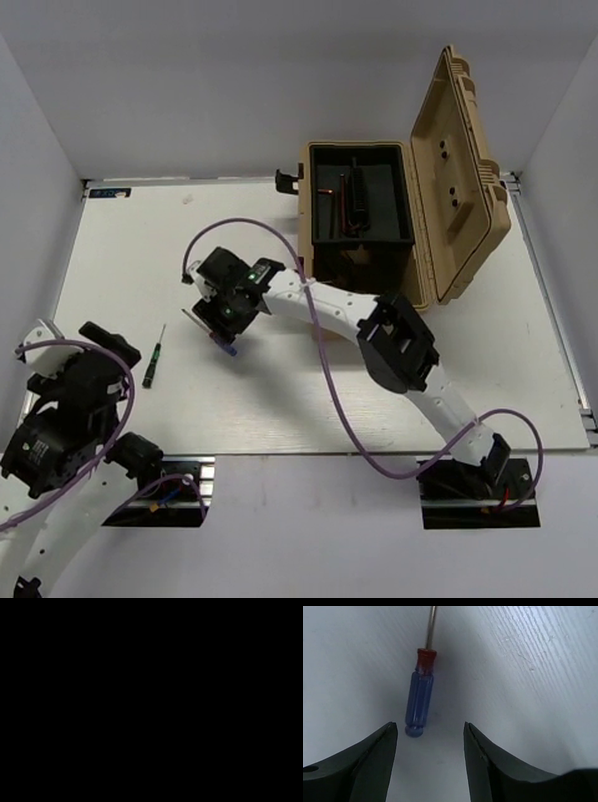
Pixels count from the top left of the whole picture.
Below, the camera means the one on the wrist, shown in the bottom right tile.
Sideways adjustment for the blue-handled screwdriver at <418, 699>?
Left by 10 mm
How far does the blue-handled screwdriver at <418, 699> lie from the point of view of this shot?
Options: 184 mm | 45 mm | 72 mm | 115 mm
184 mm
